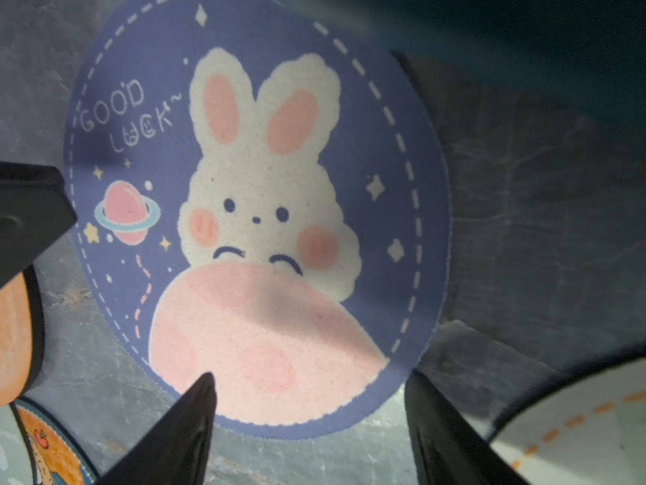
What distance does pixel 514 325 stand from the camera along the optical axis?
8.3cm

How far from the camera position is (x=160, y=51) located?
9.6 cm

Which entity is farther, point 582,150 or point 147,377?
point 147,377

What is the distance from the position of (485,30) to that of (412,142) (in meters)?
0.03

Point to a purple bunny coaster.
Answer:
[263, 201]

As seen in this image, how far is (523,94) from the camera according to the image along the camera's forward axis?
0.07m

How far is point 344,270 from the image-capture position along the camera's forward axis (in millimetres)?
93

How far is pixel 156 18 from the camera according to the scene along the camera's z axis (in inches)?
3.67

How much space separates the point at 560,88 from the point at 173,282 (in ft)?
0.47

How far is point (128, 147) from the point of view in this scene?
110mm

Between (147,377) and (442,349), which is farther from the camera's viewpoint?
(147,377)

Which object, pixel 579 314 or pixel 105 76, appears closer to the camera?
pixel 579 314

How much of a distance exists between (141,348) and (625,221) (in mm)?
189

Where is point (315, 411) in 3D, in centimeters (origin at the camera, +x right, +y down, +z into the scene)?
(-0.4, 6.4, 11.1)

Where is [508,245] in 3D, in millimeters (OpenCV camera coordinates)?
(51, 1, 79)

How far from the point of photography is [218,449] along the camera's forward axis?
0.14 m

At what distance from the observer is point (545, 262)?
0.08m

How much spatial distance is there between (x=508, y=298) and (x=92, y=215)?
0.572 ft
